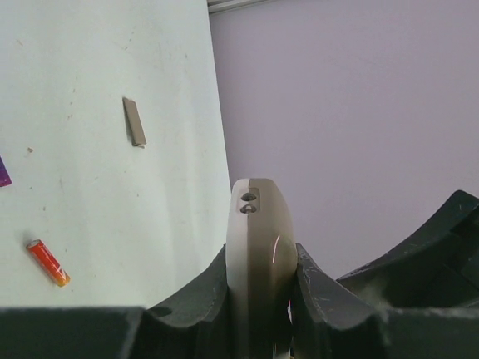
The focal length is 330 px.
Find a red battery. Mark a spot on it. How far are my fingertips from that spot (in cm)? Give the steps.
Where the fingertips would meet: pixel (264, 240), depth ~ 14.9 cm
Red battery: pixel (36, 247), depth ~ 23.9 cm
Ahead = object depth - fingertip depth = 23.9 - 14.9 = 9.0 cm
Right of the fingertips ~ -17.1 cm
Down from the fingertips ~ 1.6 cm
Total distance = sqrt(ahead**2 + right**2 + down**2) = sqrt(9.0**2 + (-17.1)**2 + 1.6**2) = 19.4 cm
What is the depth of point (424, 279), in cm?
22.2
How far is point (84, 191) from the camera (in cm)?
30.4
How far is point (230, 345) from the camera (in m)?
0.099
